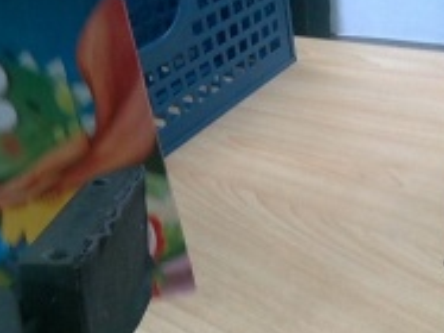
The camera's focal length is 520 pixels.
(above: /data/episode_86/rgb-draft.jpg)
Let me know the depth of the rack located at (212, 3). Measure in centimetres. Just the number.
43.0
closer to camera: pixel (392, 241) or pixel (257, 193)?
pixel (392, 241)
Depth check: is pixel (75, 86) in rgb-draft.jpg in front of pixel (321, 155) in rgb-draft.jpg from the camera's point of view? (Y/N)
Y
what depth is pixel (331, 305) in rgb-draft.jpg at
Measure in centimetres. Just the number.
26.4
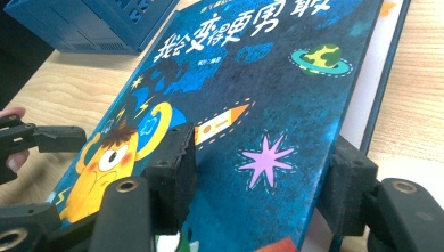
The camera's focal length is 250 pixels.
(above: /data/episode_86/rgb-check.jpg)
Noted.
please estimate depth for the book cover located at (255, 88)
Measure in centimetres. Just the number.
12.4
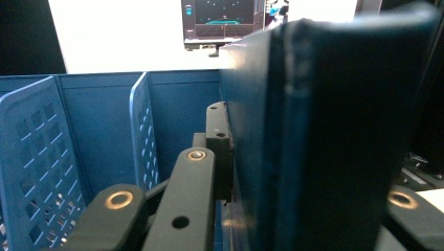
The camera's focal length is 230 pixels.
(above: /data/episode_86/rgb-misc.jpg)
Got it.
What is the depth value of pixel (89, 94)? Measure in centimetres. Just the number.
21.7
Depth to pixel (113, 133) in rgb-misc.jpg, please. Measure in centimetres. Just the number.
23.6
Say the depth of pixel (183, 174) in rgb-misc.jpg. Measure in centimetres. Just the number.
7.1
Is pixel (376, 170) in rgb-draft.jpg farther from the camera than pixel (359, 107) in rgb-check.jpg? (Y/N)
Y
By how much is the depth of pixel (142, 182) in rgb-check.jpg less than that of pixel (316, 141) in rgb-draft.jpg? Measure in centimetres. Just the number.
32.8
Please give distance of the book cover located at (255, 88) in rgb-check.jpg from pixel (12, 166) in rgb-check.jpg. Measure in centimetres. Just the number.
22.8
